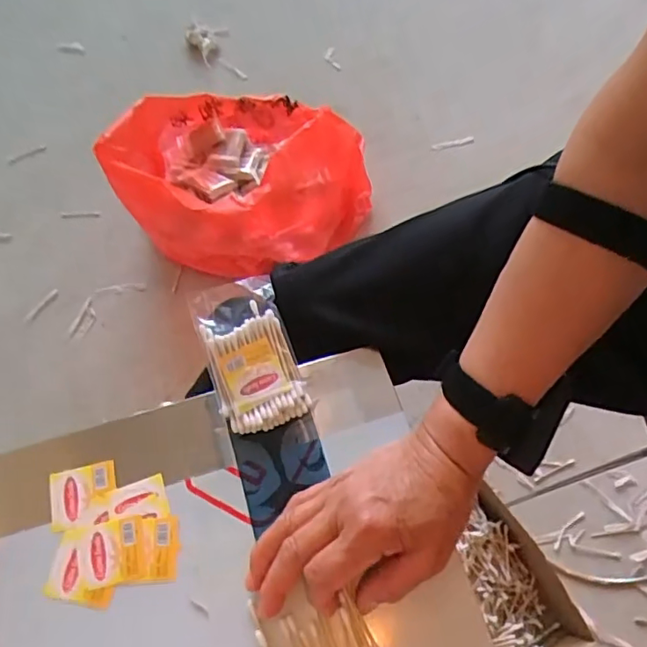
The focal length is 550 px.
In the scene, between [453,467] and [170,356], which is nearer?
[453,467]

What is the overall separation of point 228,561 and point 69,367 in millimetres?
650

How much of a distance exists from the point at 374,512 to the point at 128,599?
0.558ft

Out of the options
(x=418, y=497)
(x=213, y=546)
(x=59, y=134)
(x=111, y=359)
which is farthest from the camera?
(x=59, y=134)

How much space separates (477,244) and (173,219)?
56.0cm

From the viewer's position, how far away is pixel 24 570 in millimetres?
352

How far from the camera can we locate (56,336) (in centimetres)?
92.0

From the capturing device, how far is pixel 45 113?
1.38m

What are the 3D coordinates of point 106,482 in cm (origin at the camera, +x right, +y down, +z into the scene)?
(-15.0, 11.0, 37.8)

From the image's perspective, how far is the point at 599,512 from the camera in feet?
2.59

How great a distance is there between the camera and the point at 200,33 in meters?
1.22

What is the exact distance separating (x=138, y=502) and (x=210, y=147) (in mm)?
796

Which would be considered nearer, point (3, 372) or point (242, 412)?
point (242, 412)

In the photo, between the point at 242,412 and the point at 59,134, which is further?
the point at 59,134

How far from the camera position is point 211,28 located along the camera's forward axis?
1.25 metres

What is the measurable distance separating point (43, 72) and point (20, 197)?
384 mm

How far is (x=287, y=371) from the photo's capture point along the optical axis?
0.40 metres

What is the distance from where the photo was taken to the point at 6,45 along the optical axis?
45.74 inches

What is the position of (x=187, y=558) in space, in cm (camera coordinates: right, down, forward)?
(-8.9, 15.4, 35.9)

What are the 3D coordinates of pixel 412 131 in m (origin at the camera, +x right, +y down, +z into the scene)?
(0.182, -0.391, 1.114)

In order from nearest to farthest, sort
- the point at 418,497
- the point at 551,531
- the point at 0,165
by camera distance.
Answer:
the point at 418,497, the point at 551,531, the point at 0,165

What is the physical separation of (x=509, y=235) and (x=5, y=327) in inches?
33.45

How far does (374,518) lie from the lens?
31.2cm
